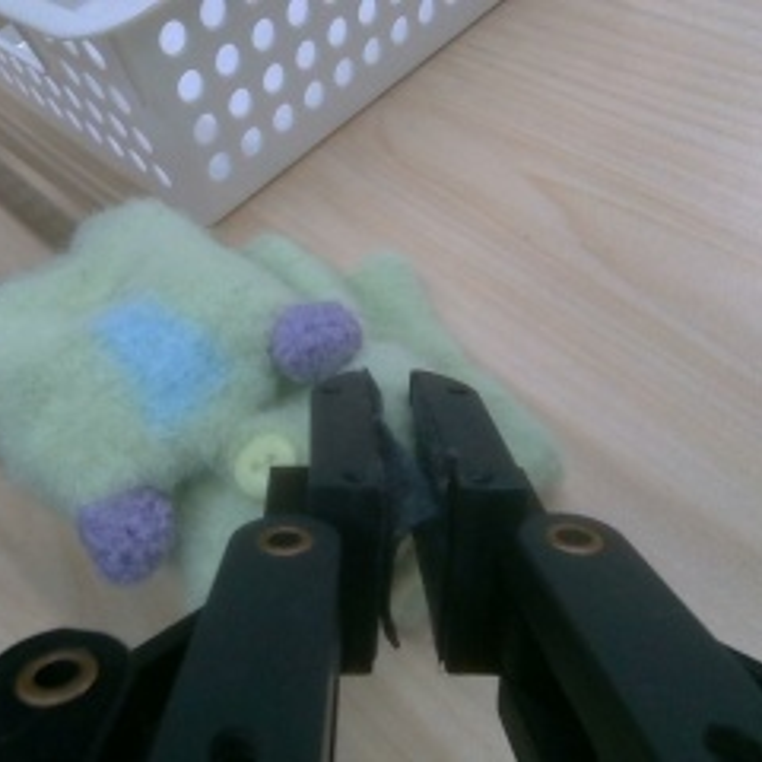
Input: For this image, determine the depth of the yellow button at (271, 452). (in mm)
Output: 93 mm.
Input: Which is the more distant of the small purple knitted knob at (315, 328) and the white basket at (198, 87)?
Output: The white basket.
Input: In the real world, how wide is the small purple knitted knob at (315, 328) in mm?
Output: 13 mm.
